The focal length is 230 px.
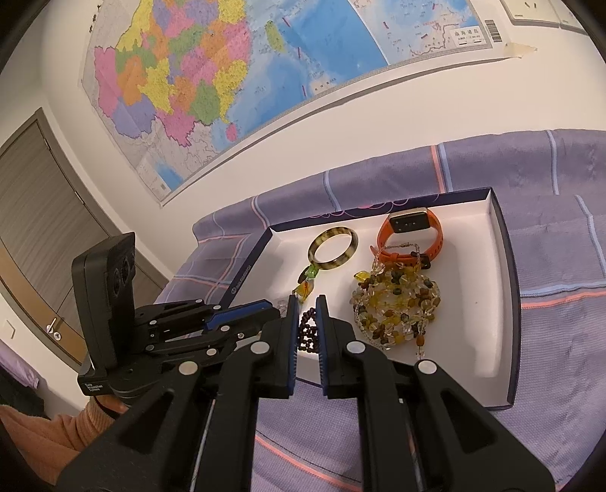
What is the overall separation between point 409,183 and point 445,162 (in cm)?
5.7

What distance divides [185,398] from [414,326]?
0.152 meters

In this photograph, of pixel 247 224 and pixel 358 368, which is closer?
pixel 358 368

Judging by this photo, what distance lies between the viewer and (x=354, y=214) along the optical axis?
26.5 cm

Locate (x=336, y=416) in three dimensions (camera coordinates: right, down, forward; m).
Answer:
(0.023, 0.129, 0.138)

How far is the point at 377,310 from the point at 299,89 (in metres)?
0.285

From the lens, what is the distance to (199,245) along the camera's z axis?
0.566 m

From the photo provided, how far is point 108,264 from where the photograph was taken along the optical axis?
100 millimetres

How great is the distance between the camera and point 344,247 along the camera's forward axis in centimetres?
26.8

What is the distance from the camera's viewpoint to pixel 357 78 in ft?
0.742

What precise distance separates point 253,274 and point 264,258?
0.103ft

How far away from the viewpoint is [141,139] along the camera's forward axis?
475 millimetres

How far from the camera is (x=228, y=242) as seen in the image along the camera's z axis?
469 millimetres

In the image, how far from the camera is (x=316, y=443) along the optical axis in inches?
4.99

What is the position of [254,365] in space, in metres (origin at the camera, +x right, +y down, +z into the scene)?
(-0.016, 0.039, 0.066)

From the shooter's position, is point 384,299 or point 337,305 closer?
point 384,299

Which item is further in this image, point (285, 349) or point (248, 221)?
point (248, 221)
